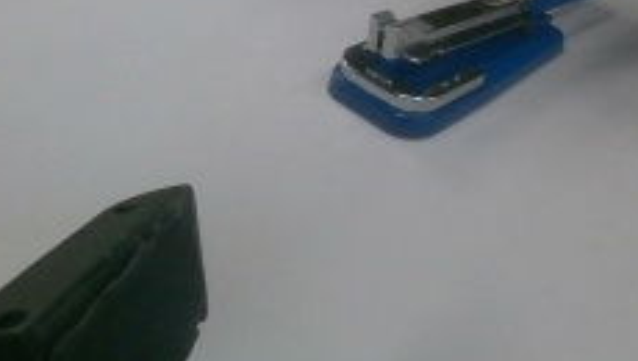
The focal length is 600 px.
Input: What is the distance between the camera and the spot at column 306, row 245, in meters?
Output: That's 0.204 m.
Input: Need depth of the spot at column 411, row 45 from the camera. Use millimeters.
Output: It's 252 mm away.
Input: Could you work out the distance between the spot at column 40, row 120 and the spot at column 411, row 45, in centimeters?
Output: The distance is about 15.0 cm.
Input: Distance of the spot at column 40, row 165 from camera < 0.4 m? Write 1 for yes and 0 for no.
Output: 1
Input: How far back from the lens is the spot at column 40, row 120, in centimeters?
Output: The spot at column 40, row 120 sits about 25.4 cm away.
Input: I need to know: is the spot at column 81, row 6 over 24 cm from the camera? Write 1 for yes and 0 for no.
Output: 1
